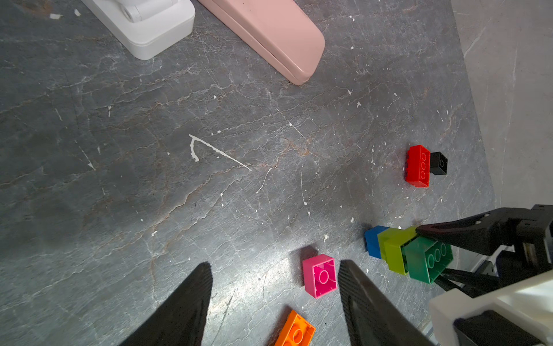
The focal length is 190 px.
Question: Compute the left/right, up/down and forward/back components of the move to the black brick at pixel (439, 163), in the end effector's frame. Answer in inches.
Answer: Go 12 inches to the right, 3 inches down and 10 inches forward.

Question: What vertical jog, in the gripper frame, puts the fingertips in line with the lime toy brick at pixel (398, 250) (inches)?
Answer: Move 4 inches down.

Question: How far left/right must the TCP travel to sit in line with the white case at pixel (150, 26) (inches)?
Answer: Maybe 4 inches to the left.

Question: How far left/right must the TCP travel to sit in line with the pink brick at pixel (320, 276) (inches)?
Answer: Maybe 2 inches to the right.

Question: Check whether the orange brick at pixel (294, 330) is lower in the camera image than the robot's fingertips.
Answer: Yes.

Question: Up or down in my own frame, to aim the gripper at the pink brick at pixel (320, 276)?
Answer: To aim directly at the pink brick at pixel (320, 276), the end effector must shift, in its own frame, down.

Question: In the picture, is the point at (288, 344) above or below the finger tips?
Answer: The point at (288, 344) appears below the finger tips in the picture.

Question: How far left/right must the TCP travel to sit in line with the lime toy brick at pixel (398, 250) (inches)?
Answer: Maybe 6 inches to the right.

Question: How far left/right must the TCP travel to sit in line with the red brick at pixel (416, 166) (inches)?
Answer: Maybe 10 inches to the right.

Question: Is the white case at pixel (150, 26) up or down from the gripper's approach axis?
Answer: In the gripper's own frame, the vertical direction toward the white case at pixel (150, 26) is up.

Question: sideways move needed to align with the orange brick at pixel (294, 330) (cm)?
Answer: Close to 2 centimetres to the right.

